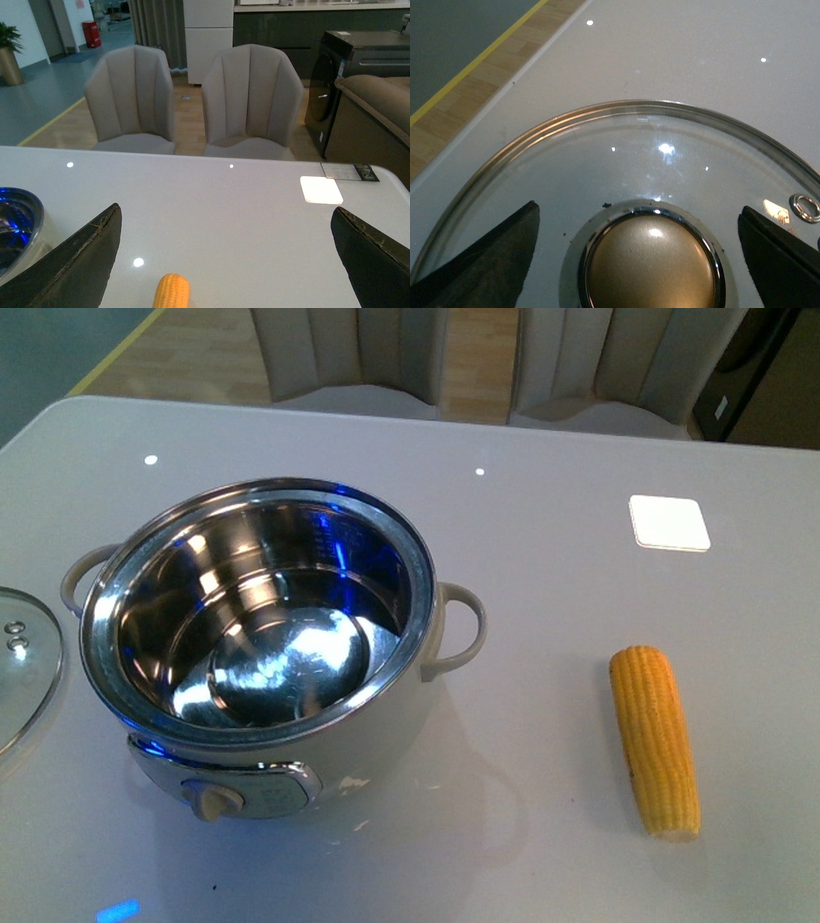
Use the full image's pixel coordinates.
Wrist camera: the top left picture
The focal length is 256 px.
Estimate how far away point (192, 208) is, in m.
0.594
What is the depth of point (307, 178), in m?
0.676
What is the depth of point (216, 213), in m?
0.579
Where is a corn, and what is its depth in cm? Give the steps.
Pixel: (172, 292)
Edges: (156, 290), (189, 290)
Size in the image = 189 − 156 = 33 px
Physical size ≈ 4.9 cm
Depth = focal length × physical size / size in the image = 256 × 4.9 / 33 = 38.0 cm
